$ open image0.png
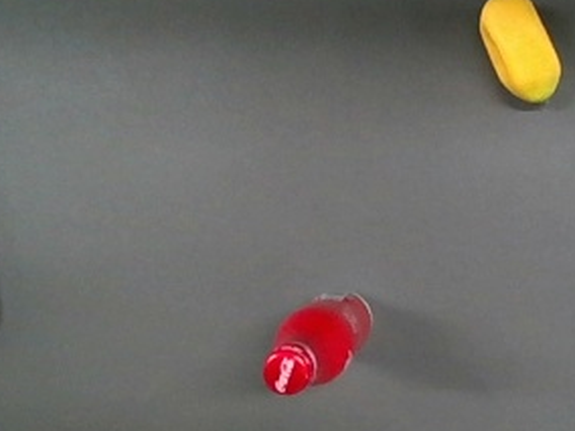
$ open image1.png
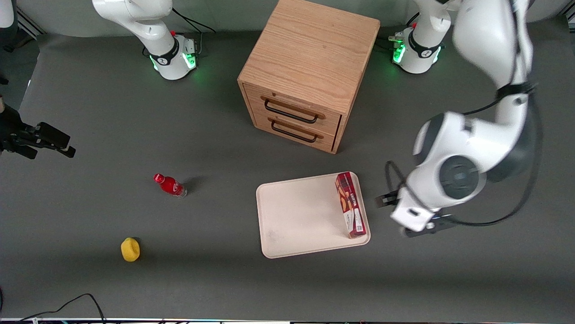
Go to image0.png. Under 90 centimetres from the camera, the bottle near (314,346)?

Yes

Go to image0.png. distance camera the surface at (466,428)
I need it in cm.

About 62.9 centimetres

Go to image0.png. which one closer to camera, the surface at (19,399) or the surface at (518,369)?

The surface at (518,369)

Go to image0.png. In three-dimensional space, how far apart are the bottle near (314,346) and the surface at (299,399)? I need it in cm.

About 16.3 centimetres

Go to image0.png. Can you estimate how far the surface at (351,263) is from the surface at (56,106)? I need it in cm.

About 27.5 centimetres

